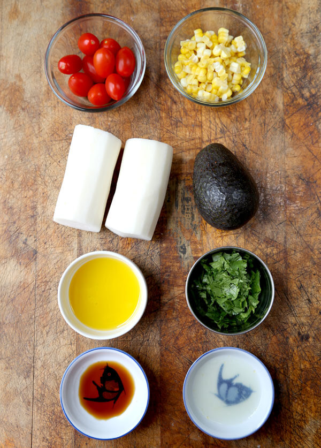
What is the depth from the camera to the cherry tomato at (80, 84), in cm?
48.2
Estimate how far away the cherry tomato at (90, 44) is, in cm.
47.8
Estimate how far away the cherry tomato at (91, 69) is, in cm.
48.6
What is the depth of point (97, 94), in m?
0.484
